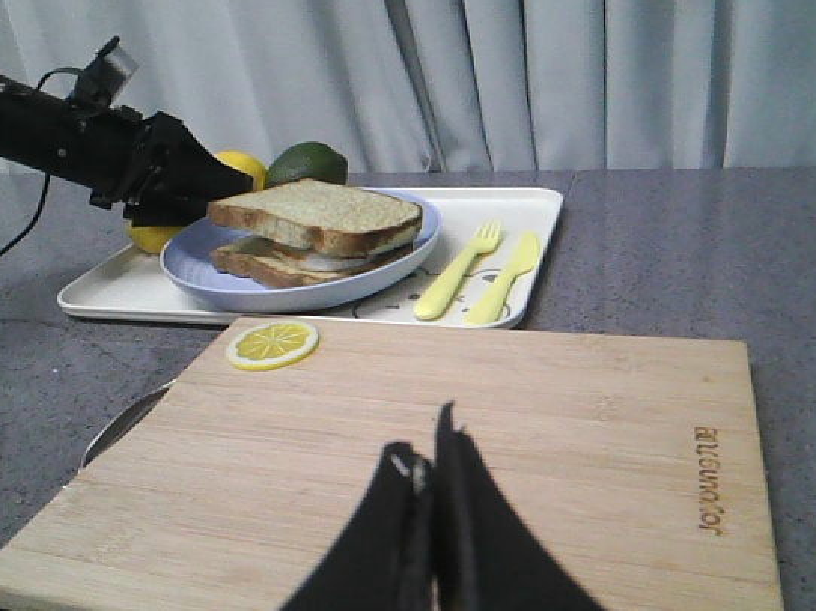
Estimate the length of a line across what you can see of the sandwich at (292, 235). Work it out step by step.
Real size ~ 17.5 cm
Endpoints: (213, 252), (420, 208)
Size in pixels = sqrt((420 - 213)**2 + (252 - 208)**2) = 212 px
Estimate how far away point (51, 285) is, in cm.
65.7
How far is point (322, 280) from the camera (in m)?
0.533
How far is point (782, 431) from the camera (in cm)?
37.8
